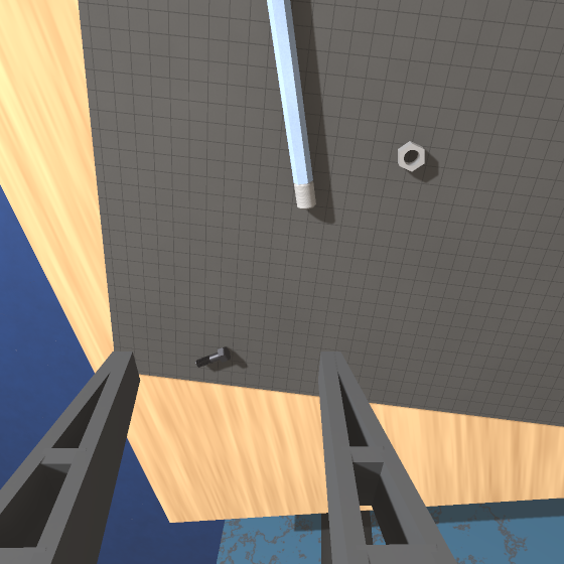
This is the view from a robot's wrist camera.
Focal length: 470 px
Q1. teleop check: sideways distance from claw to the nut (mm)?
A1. 86 millimeters right

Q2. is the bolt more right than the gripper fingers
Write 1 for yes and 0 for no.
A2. 0

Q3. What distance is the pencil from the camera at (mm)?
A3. About 235 millimeters

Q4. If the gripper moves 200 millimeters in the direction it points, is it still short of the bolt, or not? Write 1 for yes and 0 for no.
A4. 0

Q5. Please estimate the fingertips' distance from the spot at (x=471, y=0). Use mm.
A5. About 212 millimeters

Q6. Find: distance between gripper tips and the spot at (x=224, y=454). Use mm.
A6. About 303 millimeters

